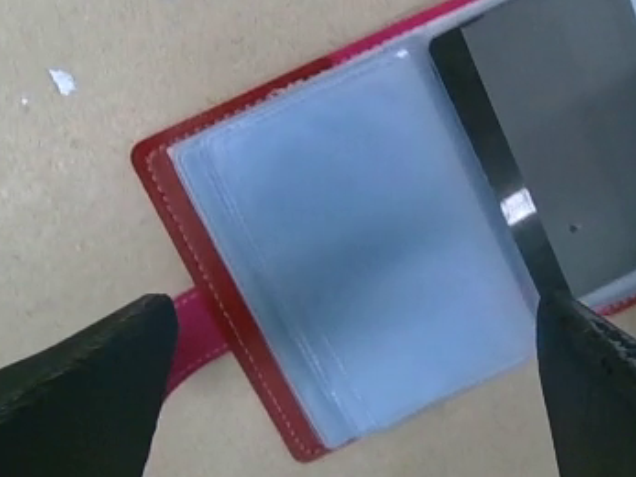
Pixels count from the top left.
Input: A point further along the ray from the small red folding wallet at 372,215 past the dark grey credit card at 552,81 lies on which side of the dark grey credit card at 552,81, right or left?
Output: right
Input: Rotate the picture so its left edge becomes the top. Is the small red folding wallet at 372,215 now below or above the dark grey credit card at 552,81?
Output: above
